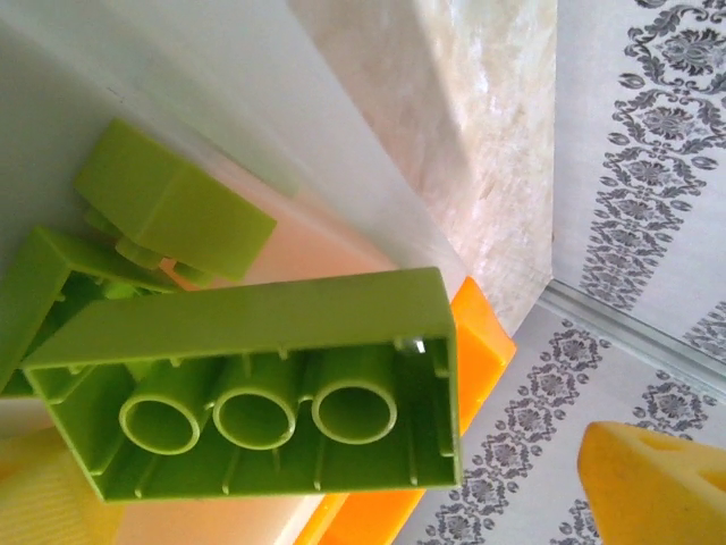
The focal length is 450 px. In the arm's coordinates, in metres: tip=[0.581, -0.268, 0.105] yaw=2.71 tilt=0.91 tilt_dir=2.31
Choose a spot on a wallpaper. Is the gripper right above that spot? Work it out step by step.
Wallpaper: pixel (669, 136)
Spot straight below the gripper: (180, 292)
Offset right in the image: about 0.314 m
Offset up in the image: about -0.048 m, after correcting for the viewing angle (in raw pixels, the point is above the landing spot)
Image right, in the arm's axes = (cos(yaw), sin(yaw)) = (cos(2.71), sin(2.71)) = (-0.908, 0.418)
Image up, in the arm's axes = (-sin(yaw), cos(yaw)) = (-0.418, -0.908)
Move = offset right * image right + offset up * image up = 0.314 * (-0.908, 0.418) + (-0.048) * (-0.418, -0.908) = (-0.265, 0.175) m
Goal = tip + move = (0.581, -0.268) + (-0.265, 0.175) = (0.316, -0.093) m
Length of the move = sqrt((-0.265)^2 + 0.175^2) = 0.318 m
Lined up (within 0.02 m)? 0.318 >= 0.02, so no
